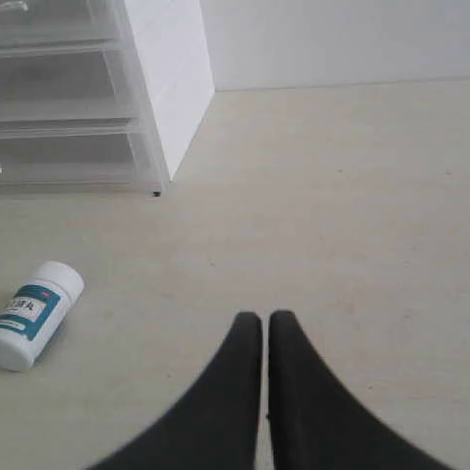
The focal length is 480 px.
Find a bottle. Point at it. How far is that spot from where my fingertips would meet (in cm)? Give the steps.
Where the fingertips would meet: pixel (267, 344), depth ≈ 12.0 cm
Bottle: pixel (31, 315), depth ≈ 33.0 cm
Ahead = object depth − fingertip depth = 33.0 − 12.0 = 21.0 cm
Right of the fingertips ≈ -16.0 cm
Down from the fingertips ≈ 3.5 cm
Total distance = √(ahead² + right² + down²) = √(21.0² + (-16.0)² + 3.5²) = 26.6 cm
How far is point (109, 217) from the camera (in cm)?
47.4
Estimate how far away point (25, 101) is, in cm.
46.1
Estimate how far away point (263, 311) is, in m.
0.36
